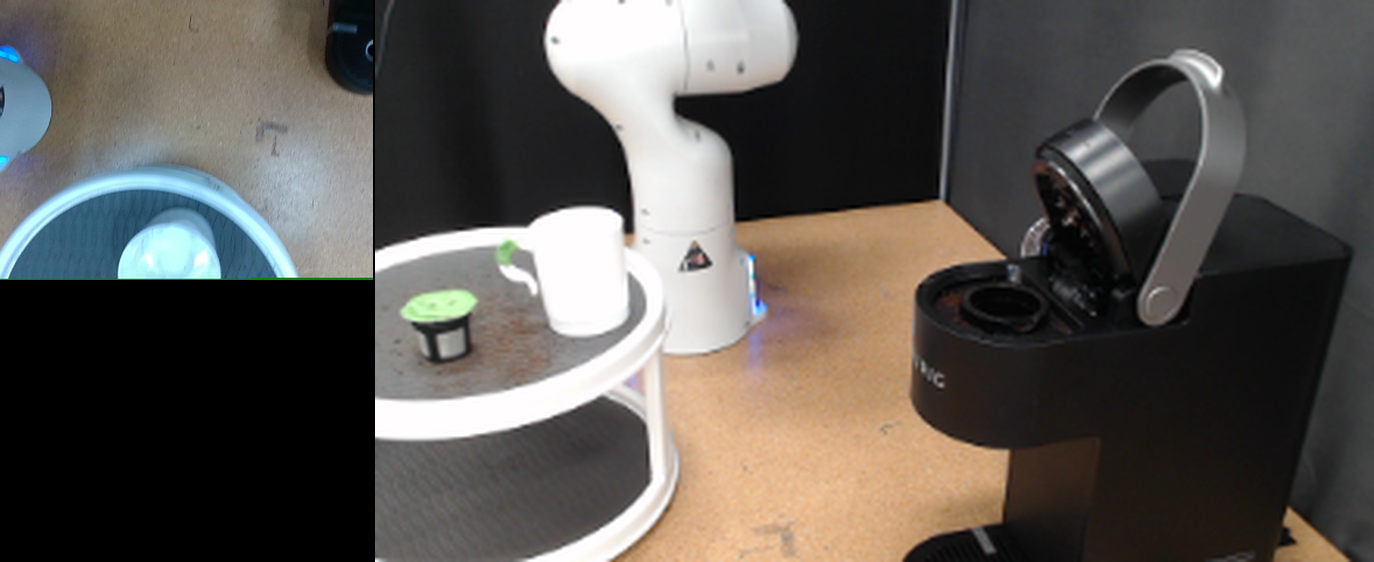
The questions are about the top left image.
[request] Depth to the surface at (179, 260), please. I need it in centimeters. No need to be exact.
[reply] 25 centimeters
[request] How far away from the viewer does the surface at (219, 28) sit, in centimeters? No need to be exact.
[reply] 52 centimeters
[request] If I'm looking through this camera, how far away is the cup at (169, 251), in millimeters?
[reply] 251 millimeters
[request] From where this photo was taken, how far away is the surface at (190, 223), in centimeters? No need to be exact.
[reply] 27 centimeters
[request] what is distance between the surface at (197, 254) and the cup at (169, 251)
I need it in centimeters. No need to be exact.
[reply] 2 centimeters
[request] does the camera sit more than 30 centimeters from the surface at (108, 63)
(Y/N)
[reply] Y
